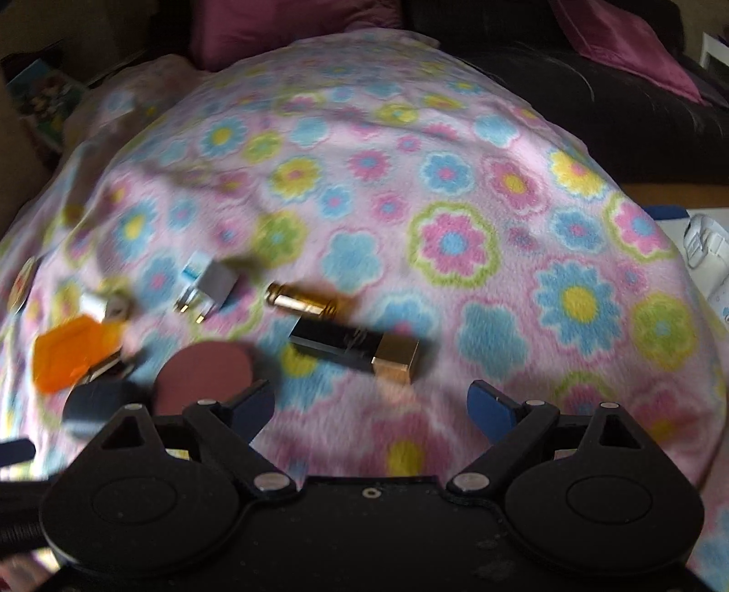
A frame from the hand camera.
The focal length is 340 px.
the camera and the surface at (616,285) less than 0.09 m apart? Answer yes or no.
no

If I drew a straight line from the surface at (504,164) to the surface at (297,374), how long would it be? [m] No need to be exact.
0.26 m

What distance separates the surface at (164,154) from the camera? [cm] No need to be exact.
34 cm

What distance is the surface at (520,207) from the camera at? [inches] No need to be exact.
10 in

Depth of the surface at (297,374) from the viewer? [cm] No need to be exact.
21 cm

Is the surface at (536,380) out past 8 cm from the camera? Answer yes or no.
yes

